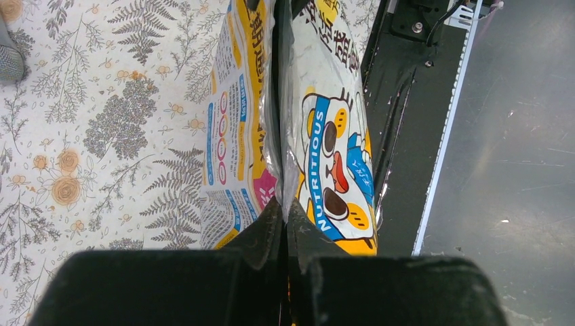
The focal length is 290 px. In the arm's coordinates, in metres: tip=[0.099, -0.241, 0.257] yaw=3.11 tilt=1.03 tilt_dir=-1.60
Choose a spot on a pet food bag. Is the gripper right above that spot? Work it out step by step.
Pet food bag: pixel (238, 187)
Spot straight below the gripper: (287, 208)
Error right in the picture: about -0.031 m
Error up in the picture: about 0.012 m
Picture right, in the arm's axes = (cos(yaw), sin(yaw)) = (cos(3.11), sin(3.11)) = (-1.000, 0.032)
Picture up, in the arm's axes = (-sin(yaw), cos(yaw)) = (-0.032, -1.000)
Move = error right * picture right + error up * picture up = -0.031 * (-1.000, 0.032) + 0.012 * (-0.032, -1.000) = (0.031, -0.013) m
Goal = tip + move = (0.099, -0.241) + (0.031, -0.013) = (0.130, -0.254) m
Distance to move = sqrt(0.031^2 + (-0.013)^2) = 0.034 m
Lined up (within 0.02 m)? 0.034 >= 0.02, so no
